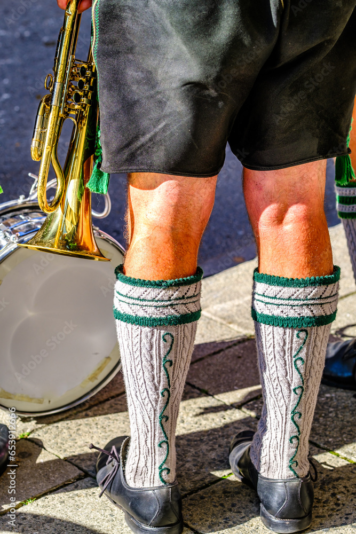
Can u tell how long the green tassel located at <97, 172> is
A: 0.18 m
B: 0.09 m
B
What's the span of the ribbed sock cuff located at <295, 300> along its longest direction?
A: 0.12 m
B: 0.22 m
A
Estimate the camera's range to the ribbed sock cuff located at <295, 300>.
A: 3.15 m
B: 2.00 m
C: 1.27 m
C
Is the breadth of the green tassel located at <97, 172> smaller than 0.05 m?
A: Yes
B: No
A
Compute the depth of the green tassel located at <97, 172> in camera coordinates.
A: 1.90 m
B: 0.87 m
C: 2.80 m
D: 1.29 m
D
